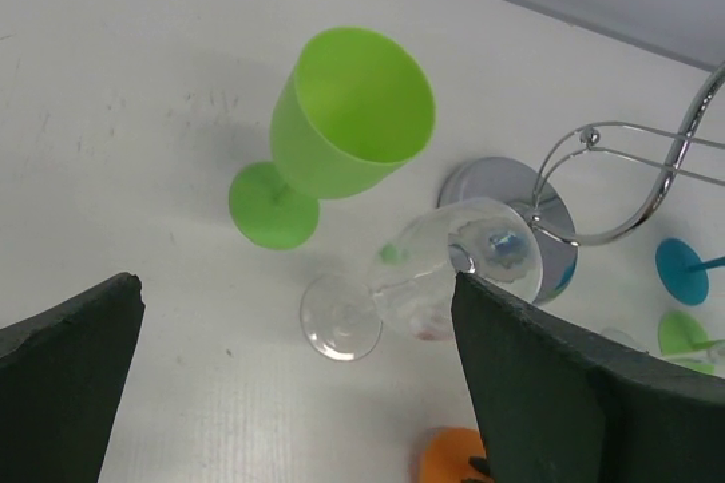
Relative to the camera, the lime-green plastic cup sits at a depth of 34.0 centimeters.
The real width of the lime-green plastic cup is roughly 7.0 centimeters.
